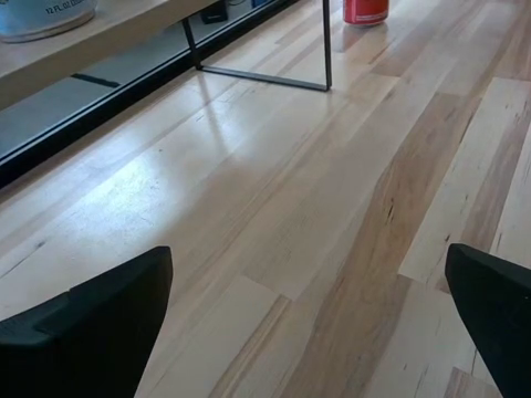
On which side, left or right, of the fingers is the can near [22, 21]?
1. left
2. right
1.

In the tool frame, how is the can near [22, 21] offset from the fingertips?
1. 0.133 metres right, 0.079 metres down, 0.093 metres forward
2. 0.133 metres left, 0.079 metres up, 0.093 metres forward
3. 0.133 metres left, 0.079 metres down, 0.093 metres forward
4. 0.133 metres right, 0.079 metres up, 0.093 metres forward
2.

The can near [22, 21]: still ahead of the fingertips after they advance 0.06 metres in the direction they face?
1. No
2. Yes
2.

